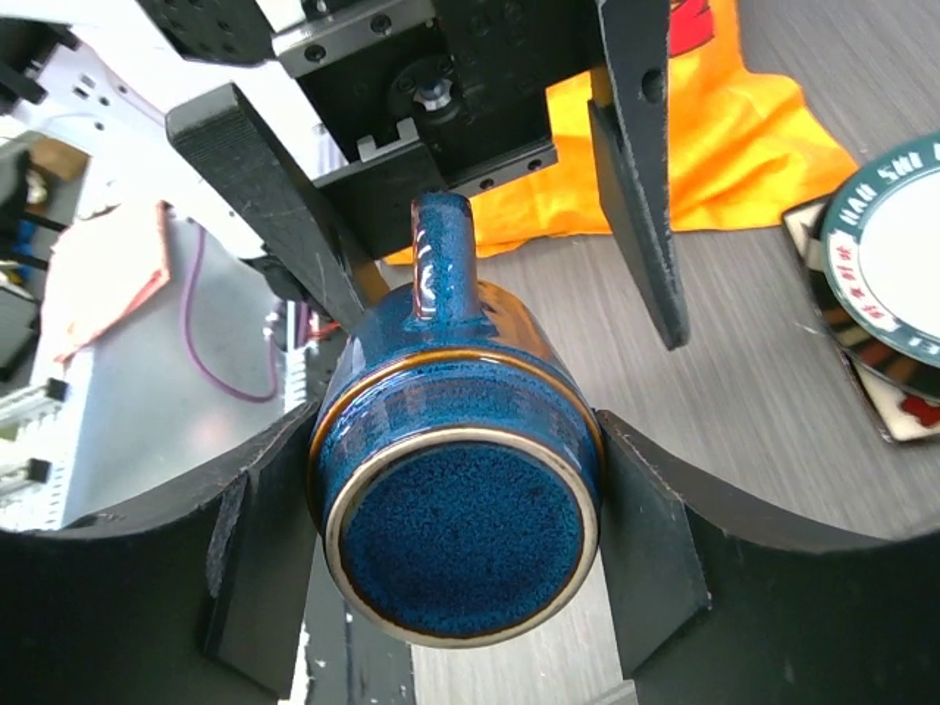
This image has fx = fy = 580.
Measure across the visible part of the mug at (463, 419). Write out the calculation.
Actual span: about 6.0 cm
Opposite edges: (311, 510), (560, 362)
Span in pixels = sqrt((560 - 311)^2 + (510 - 362)^2) = 290 px
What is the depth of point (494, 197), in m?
0.541
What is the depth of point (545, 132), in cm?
21.7
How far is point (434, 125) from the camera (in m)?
0.197
